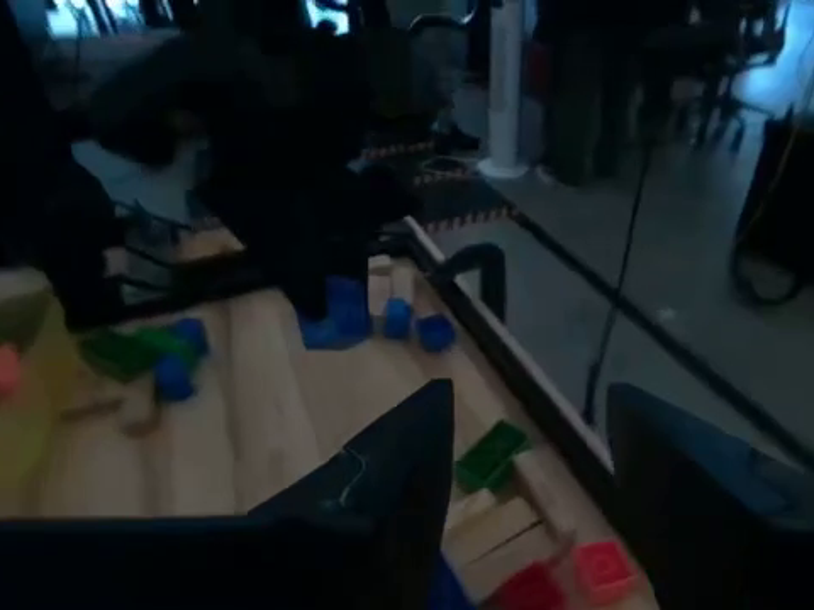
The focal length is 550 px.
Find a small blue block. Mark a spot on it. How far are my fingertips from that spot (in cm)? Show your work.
Where the fingertips would meet: at (537, 402), depth ≈ 10.9 cm
Small blue block: at (175, 388), depth ≈ 50.3 cm
Ahead = object depth - fingertip depth = 50.3 - 10.9 = 39.4 cm
Right of the fingertips ≈ -29.3 cm
Down from the fingertips ≈ 5.5 cm
Total distance = √(ahead² + right² + down²) = √(39.4² + (-29.3)² + 5.5²) = 49.4 cm
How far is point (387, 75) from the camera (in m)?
0.266
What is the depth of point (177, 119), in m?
0.215
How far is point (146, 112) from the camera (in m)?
0.203
